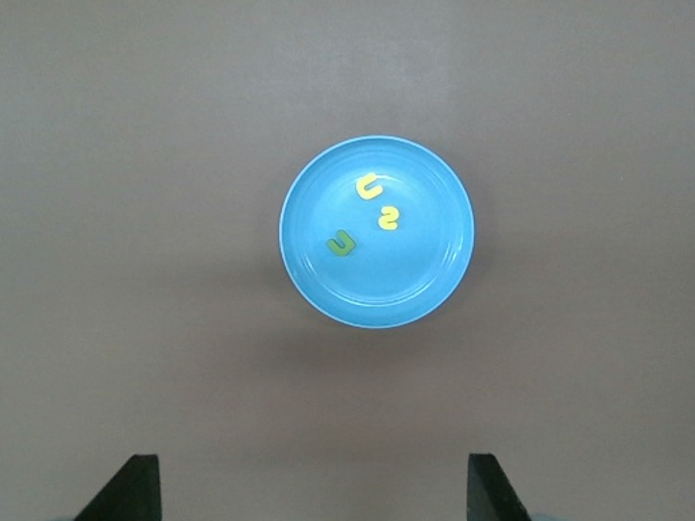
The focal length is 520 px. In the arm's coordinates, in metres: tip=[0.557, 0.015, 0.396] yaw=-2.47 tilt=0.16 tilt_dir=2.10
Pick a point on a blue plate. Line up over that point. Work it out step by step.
Blue plate: at (375, 234)
Going straight down, the gripper lands at: (346, 236)
Offset right in the image ≈ 0.030 m
Offset up in the image ≈ 0.002 m
Image right, in the arm's axes = (cos(yaw), sin(yaw)) = (cos(-2.47), sin(-2.47)) = (-0.783, -0.622)
Image up, in the arm's axes = (-sin(yaw), cos(yaw)) = (0.622, -0.783)
Move = offset right × image right + offset up × image up = 0.030 × (-0.783, -0.622) + 0.002 × (0.622, -0.783) = (-0.022, -0.020) m
New position = tip + move = (0.557, 0.015) + (-0.022, -0.020) = (0.535, -0.005) m
Distance to move = √((-0.022)² + (-0.020)²) = 0.030 m
Lined up to begin with (within 0.02 m)? 0.030 ≥ 0.02, so no
